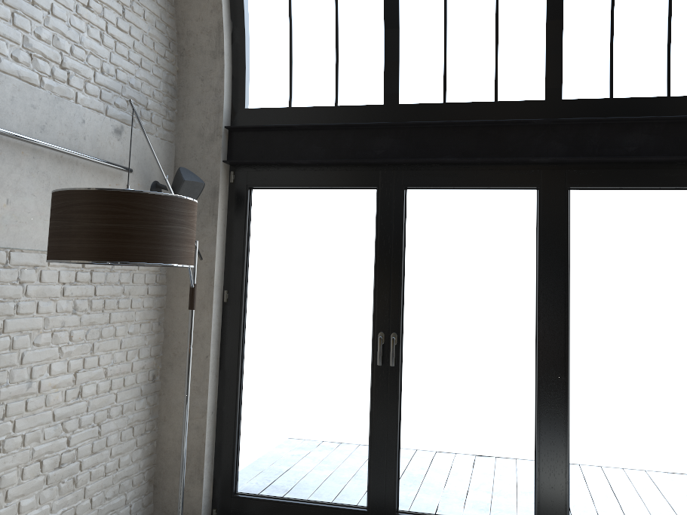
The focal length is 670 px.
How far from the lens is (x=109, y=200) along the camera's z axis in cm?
243

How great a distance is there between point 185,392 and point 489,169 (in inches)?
90.2

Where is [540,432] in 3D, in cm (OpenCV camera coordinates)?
(116, 103, 399)

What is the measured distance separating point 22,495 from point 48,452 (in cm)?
23

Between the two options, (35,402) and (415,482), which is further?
(415,482)

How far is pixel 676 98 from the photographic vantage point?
3.85 m

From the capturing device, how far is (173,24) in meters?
4.41

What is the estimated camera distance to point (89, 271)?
3670 millimetres

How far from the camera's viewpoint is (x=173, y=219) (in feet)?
8.35

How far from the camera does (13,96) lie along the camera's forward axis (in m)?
3.05

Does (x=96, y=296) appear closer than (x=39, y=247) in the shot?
No

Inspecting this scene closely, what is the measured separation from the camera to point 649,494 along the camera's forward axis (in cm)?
546

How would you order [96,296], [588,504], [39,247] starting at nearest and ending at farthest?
[39,247] → [96,296] → [588,504]

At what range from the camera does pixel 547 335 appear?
4.00m

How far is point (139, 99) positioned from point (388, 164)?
63.1 inches

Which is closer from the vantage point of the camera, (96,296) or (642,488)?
(96,296)

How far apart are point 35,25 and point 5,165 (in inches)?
28.2

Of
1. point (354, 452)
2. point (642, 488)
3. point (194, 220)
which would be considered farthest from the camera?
point (354, 452)

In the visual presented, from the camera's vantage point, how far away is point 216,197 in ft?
14.5

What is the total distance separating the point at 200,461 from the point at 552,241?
2.61 m

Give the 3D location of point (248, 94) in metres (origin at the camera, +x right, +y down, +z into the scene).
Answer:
(-0.66, -1.13, 4.59)

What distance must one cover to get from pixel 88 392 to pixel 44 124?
4.76 feet

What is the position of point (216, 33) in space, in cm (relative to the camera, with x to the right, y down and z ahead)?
(-86, -150, 441)
